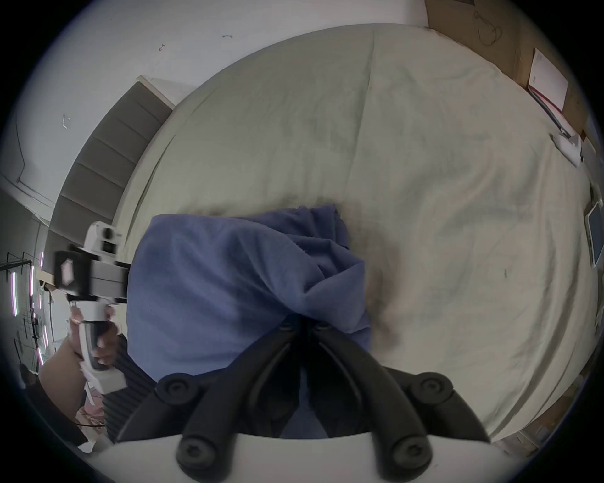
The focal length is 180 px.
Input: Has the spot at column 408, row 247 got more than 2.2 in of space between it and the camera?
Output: yes
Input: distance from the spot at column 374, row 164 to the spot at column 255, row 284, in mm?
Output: I get 126 mm.
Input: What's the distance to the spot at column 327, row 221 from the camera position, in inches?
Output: Estimated at 4.8 in.
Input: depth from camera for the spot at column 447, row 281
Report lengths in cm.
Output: I'd say 8.6 cm.
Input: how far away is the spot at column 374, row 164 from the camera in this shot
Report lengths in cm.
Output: Roughly 12.3 cm from the viewpoint.
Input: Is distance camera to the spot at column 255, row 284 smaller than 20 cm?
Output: yes
